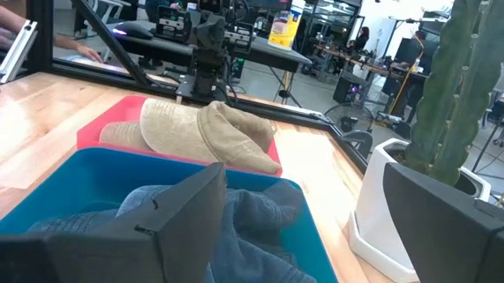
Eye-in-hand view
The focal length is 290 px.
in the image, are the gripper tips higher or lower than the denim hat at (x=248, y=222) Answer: higher
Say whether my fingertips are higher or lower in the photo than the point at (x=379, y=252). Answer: higher
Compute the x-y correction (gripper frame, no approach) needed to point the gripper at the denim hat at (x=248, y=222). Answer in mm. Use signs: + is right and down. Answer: [-45, 143]
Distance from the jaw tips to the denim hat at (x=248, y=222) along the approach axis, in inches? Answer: 5.7
